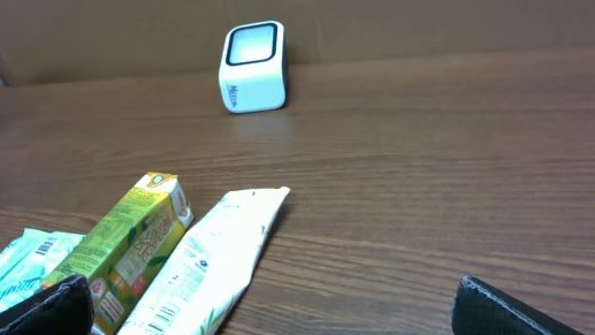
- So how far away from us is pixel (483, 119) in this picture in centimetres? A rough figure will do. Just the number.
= 43
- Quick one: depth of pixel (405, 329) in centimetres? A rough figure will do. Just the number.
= 25
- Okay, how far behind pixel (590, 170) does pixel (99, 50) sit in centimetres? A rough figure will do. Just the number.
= 40
